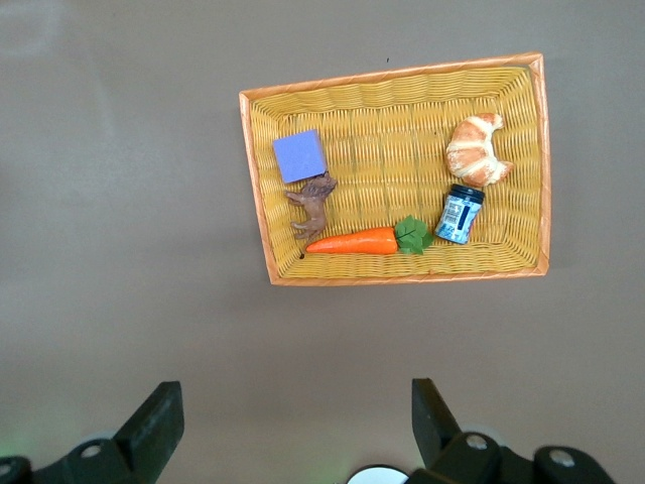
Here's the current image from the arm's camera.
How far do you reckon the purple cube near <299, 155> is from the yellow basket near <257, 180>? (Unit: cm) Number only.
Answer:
7.1
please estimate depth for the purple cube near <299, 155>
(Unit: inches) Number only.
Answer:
21.1
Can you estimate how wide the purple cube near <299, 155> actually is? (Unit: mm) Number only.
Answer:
65
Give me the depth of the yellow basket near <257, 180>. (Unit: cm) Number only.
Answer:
55.3
